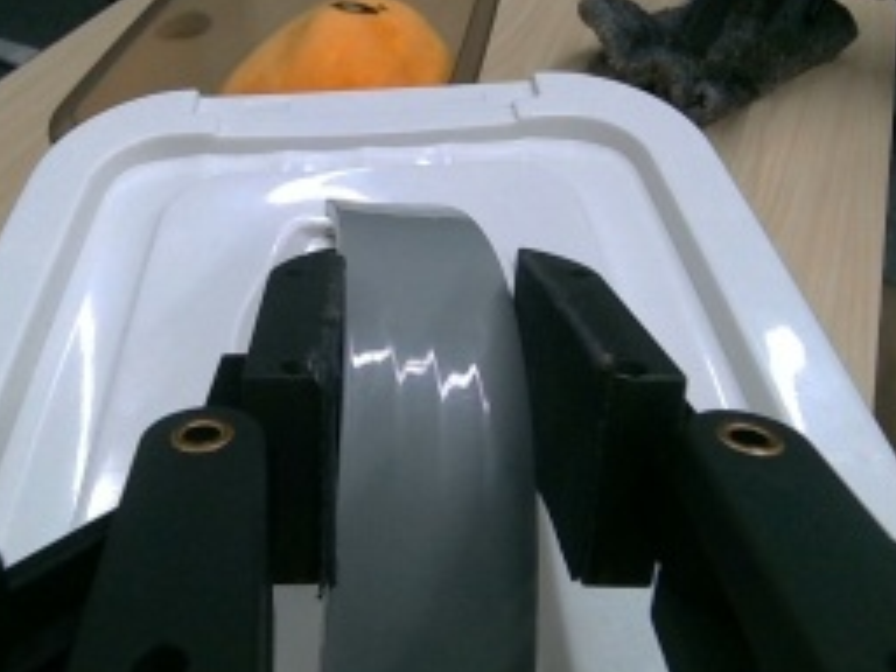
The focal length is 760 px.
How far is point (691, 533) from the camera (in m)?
0.07
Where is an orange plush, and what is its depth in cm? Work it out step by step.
Pixel: (362, 43)
Opposite edges: (258, 46), (440, 37)
Size in the image = sqrt((440 - 258)^2 + (46 - 37)^2) = 182 px
True size: about 9.6 cm
Distance = focal length * true size / size in the image = 760 * 9.6 / 182 = 40.1 cm
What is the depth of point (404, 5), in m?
0.41
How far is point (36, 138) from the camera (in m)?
0.53
